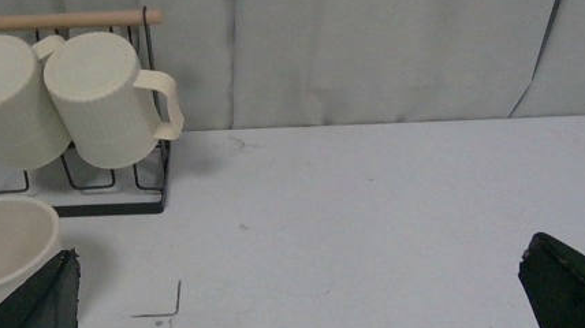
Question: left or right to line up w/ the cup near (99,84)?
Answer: Left

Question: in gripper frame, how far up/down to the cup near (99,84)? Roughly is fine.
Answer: 11 centimetres down

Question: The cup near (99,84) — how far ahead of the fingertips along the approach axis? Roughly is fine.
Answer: About 30 centimetres

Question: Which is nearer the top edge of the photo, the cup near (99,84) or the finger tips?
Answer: The cup near (99,84)

